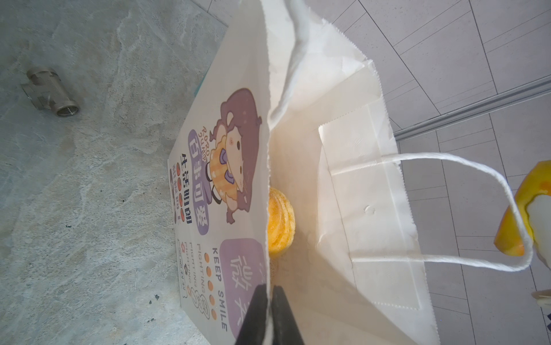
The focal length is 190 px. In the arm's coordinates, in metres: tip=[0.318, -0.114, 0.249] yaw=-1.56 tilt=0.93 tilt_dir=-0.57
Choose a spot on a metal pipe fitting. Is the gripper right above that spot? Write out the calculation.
Metal pipe fitting: pixel (50, 93)
Spot straight below the gripper: (239, 282)
Gap right in the picture: about -0.149 m
Gap up in the picture: about 0.179 m
Picture right, in the arm's axes = (cos(yaw), sin(yaw)) = (cos(-1.56), sin(-1.56)) = (0.011, -1.000)
Picture up, in the arm's axes = (-sin(yaw), cos(yaw)) = (1.000, 0.011)
Move = gap right * picture right + gap up * picture up = -0.149 * (0.011, -1.000) + 0.179 * (1.000, 0.011) = (0.177, 0.151) m
Goal = tip + move = (0.318, -0.114) + (0.177, 0.151) = (0.495, 0.037) m
Distance to move = sqrt(0.177^2 + 0.151^2) = 0.233 m
Lined up (within 0.02 m)? 0.233 >= 0.02, so no
